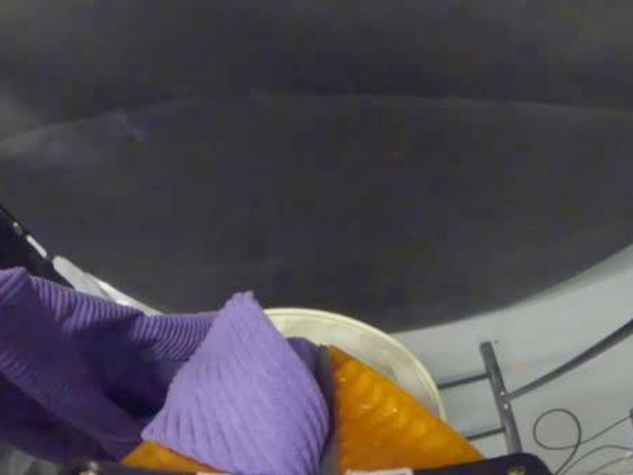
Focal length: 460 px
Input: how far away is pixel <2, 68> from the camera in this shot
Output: 37.0 cm.
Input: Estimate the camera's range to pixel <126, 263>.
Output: 70.8 cm.
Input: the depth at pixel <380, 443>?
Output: 9.6 cm.
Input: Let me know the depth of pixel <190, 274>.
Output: 72.8 cm.
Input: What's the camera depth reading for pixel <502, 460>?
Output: 7.6 cm.
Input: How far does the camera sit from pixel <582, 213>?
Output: 60.7 cm.
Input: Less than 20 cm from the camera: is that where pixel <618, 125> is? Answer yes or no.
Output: No.
